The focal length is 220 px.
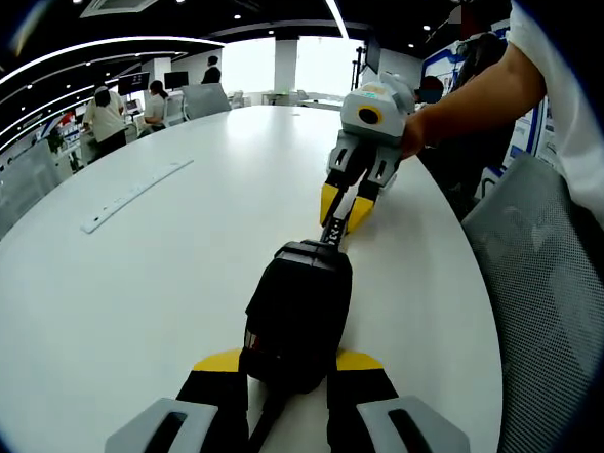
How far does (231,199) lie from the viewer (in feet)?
1.033

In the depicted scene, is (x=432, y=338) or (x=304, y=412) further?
(x=432, y=338)

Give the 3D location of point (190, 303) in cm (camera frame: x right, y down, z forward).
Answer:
(-10.0, 6.8, 16.8)

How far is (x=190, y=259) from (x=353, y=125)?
24.0 centimetres

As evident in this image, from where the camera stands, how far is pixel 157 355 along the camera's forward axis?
0.402 feet

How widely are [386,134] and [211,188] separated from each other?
0.916ft

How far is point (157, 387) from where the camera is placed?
10.0 cm

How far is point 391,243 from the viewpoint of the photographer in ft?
0.842

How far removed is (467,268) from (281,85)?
20.061ft

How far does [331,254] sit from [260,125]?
84.4 centimetres

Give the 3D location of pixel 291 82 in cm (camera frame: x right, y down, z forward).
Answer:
(-24.6, -380.5, 482.7)

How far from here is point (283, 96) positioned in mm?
4601

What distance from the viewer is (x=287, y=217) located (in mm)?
284

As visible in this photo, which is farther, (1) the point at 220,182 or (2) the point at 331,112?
(2) the point at 331,112

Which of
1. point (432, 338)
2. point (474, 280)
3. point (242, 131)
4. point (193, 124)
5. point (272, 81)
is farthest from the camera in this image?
point (272, 81)

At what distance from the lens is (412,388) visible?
11.6 cm

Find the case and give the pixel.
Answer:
(296,315)

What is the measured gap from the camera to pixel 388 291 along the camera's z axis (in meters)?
0.196
